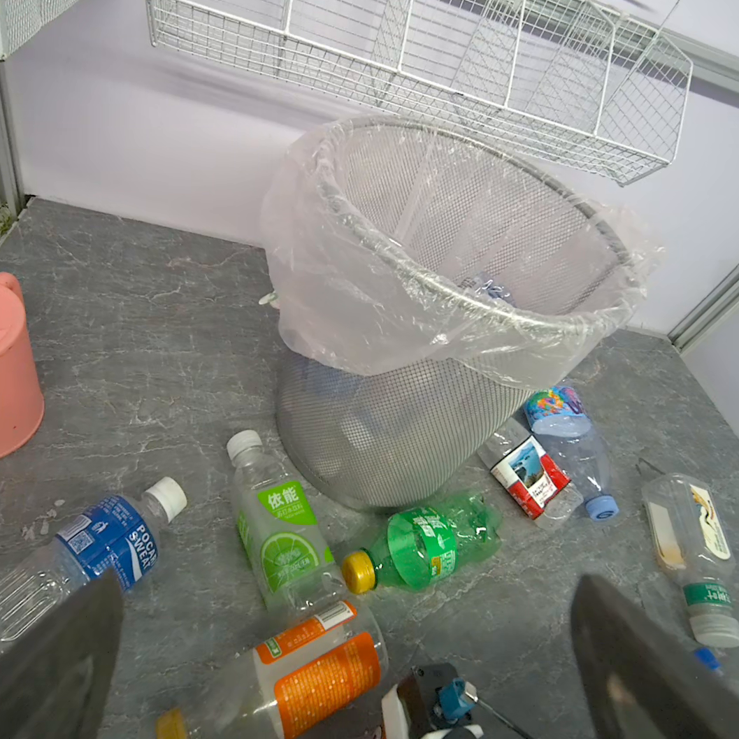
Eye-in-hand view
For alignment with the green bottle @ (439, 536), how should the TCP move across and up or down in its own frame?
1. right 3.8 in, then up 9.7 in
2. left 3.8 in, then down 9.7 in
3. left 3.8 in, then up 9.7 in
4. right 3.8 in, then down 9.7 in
4. right 3.8 in, then down 9.7 in
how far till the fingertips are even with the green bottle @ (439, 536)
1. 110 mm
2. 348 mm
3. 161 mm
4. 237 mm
4. 237 mm
